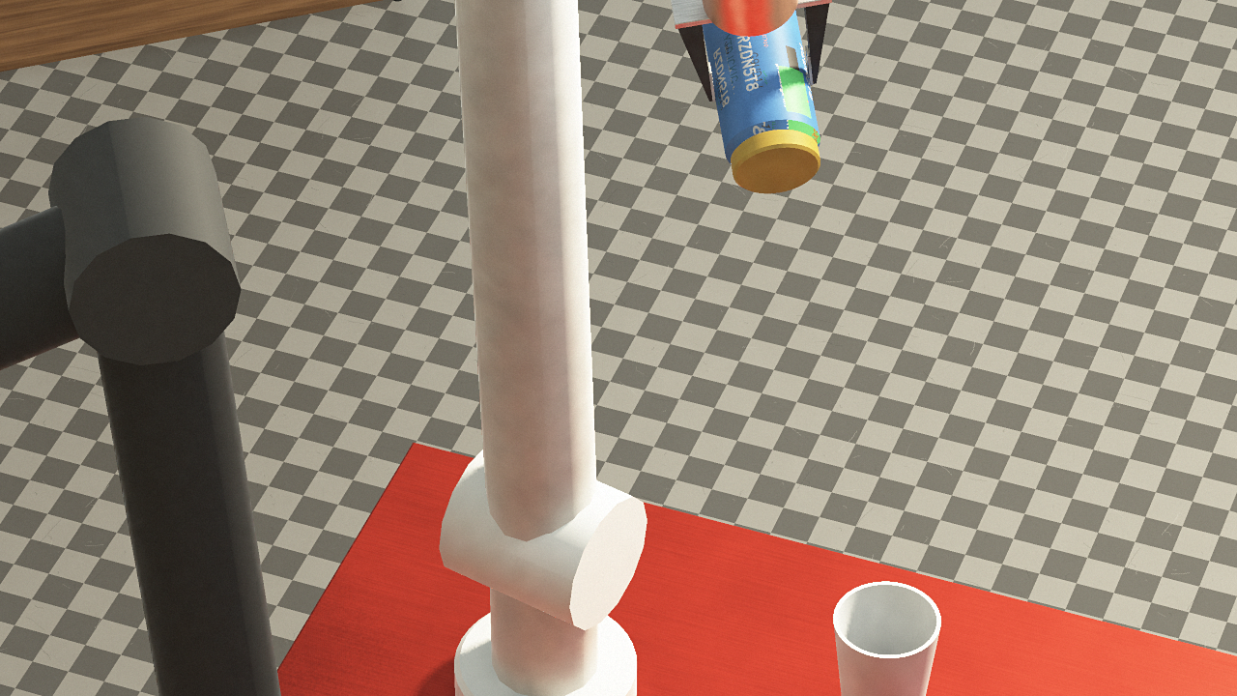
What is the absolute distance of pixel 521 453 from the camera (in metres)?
3.059

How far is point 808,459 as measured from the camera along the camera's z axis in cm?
446.6

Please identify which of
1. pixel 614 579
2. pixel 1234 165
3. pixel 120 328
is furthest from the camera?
pixel 1234 165

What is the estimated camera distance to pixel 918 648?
3220 mm

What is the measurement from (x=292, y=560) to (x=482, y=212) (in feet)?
4.876

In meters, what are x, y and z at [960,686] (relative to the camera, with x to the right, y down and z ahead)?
(0.243, 0.241, 3.277)

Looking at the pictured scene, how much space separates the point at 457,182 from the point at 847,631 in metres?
1.643

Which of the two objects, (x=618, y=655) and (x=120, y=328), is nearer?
(x=120, y=328)

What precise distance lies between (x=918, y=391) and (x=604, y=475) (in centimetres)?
33.1

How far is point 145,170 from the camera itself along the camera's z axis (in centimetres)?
246.7

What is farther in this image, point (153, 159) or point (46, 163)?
point (46, 163)

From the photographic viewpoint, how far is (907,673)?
3.167m

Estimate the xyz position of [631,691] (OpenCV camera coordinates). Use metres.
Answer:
(0.009, 0.241, 3.239)

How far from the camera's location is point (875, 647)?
127.38 inches

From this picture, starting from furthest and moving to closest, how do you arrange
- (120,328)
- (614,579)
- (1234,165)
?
(1234,165) > (614,579) > (120,328)

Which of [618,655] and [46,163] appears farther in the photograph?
[46,163]

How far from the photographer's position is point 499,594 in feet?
10.414

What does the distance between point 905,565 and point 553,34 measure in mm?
1623

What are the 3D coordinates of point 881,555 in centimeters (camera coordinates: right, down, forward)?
(24.9, 19.6, 436.8)

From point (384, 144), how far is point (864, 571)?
1567 mm

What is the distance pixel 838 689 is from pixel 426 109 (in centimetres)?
170.5

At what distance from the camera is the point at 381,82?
4900 mm

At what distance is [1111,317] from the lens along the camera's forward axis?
15.158ft
